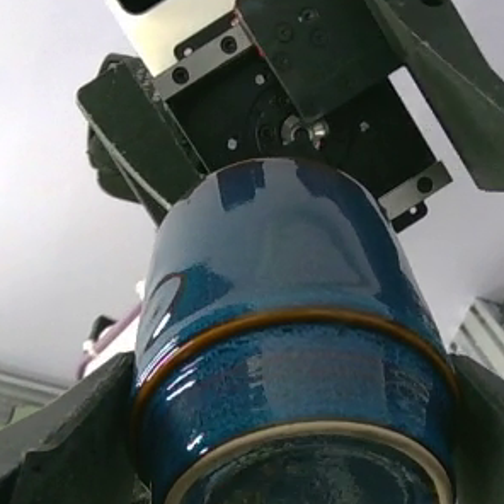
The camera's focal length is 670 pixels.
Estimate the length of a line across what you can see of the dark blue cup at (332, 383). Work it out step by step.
Real size ≈ 5.8 cm
Endpoints: (134, 373), (462, 391)
Size in pixels = sqrt((462 - 134)^2 + (391 - 373)^2) = 328 px
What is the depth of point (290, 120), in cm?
22.5
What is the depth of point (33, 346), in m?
0.835
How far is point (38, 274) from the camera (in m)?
0.796
